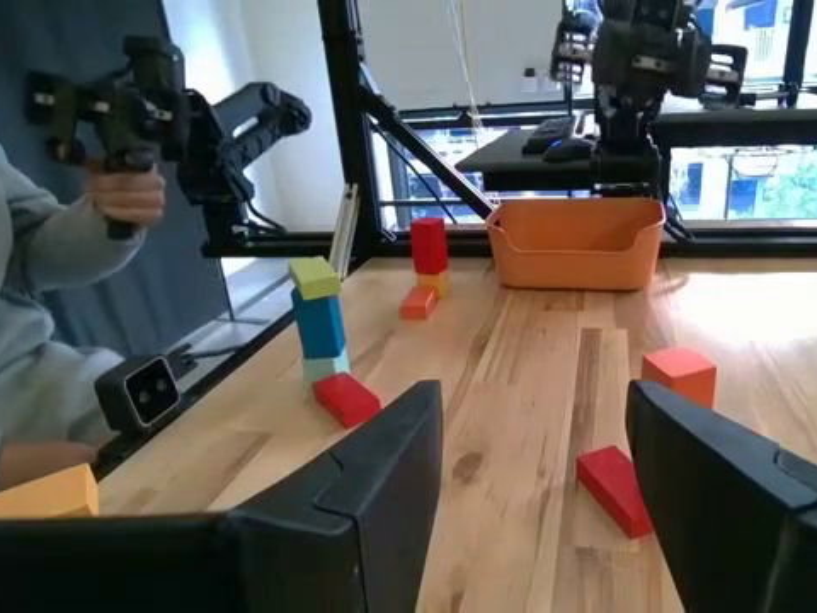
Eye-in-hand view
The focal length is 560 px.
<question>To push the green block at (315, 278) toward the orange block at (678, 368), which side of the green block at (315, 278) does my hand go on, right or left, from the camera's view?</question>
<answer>left</answer>
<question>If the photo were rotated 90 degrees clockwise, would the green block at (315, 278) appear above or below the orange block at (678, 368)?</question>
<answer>above</answer>
